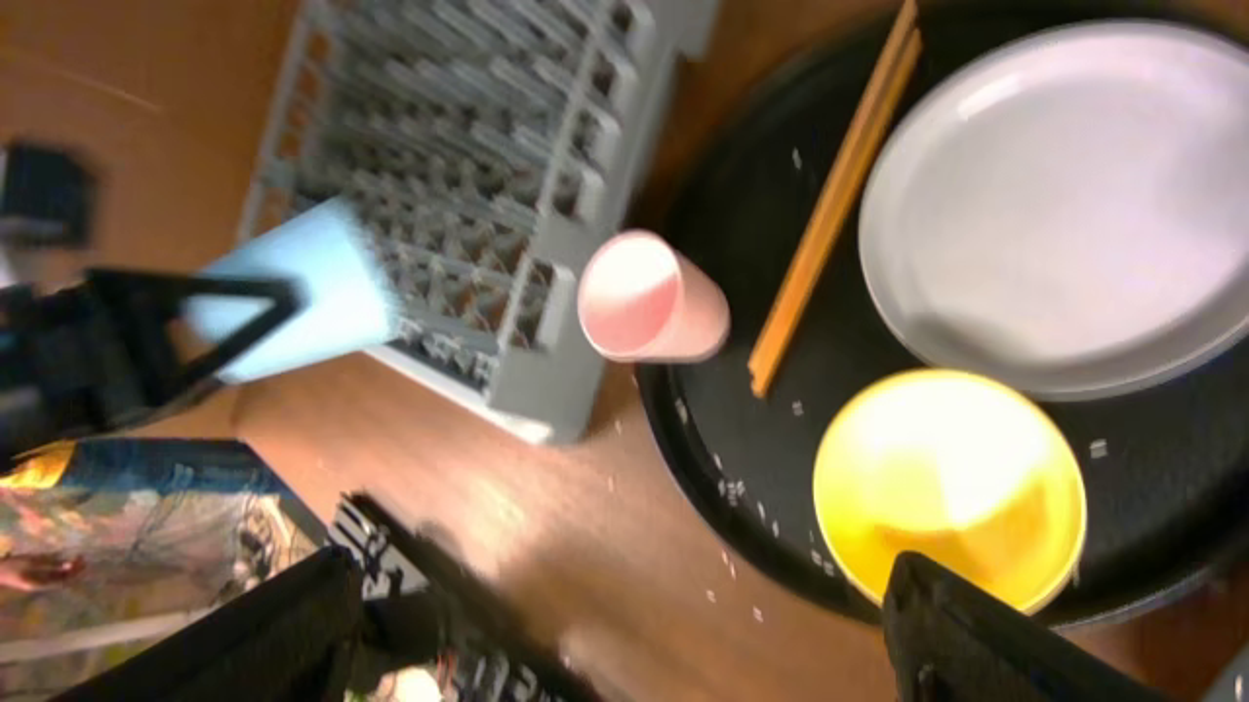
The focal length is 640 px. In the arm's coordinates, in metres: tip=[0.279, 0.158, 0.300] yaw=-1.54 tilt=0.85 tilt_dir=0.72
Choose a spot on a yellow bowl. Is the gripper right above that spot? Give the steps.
Yellow bowl: pixel (947, 468)
Spot straight below the gripper: (958, 503)
Error right in the picture ≈ -0.004 m
Error up in the picture ≈ 0.019 m
Picture right, in the arm's axes = (cos(yaw), sin(yaw)) = (cos(-1.54), sin(-1.54)) = (0.031, -1.000)
Picture up, in the arm's axes = (-sin(yaw), cos(yaw)) = (1.000, 0.031)
Move = error right * picture right + error up * picture up = -0.004 * (0.031, -1.000) + 0.019 * (1.000, 0.031) = (0.019, 0.005) m
Goal = tip + move = (0.279, 0.158) + (0.019, 0.005) = (0.298, 0.163) m
Distance to move = sqrt(0.019^2 + 0.005^2) = 0.01965 m
Lined up (within 0.02 m)? 0.01965 < 0.02, so yes
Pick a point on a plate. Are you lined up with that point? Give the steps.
Plate: pixel (1056, 215)
Spot straight below the gripper: (958, 503)
Error right in the picture ≈ 0.060 m
Error up in the picture ≈ 0.151 m
Picture right, in the arm's axes = (cos(yaw), sin(yaw)) = (cos(-1.54), sin(-1.54)) = (0.031, -1.000)
Picture up, in the arm's axes = (-sin(yaw), cos(yaw)) = (1.000, 0.031)
Move = error right * picture right + error up * picture up = 0.060 * (0.031, -1.000) + 0.151 * (1.000, 0.031) = (0.153, -0.055) m
Goal = tip + move = (0.279, 0.158) + (0.153, -0.055) = (0.432, 0.103) m
Distance to move = sqrt(0.153^2 + (-0.055)^2) = 0.163 m
Lined up (within 0.02 m)? 0.163 >= 0.02, so no
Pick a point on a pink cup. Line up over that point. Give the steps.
Pink cup: pixel (652, 305)
Spot straight below the gripper: (958, 503)
Error right in the picture ≈ -0.169 m
Error up in the picture ≈ 0.126 m
Picture right, in the arm's axes = (cos(yaw), sin(yaw)) = (cos(-1.54), sin(-1.54)) = (0.031, -1.000)
Picture up, in the arm's axes = (-sin(yaw), cos(yaw)) = (1.000, 0.031)
Move = error right * picture right + error up * picture up = -0.169 * (0.031, -1.000) + 0.126 * (1.000, 0.031) = (0.121, 0.173) m
Goal = tip + move = (0.279, 0.158) + (0.121, 0.173) = (0.400, 0.331) m
Distance to move = sqrt(0.121^2 + 0.173^2) = 0.211 m
Already lined up (within 0.02 m)? 0.211 >= 0.02, so no
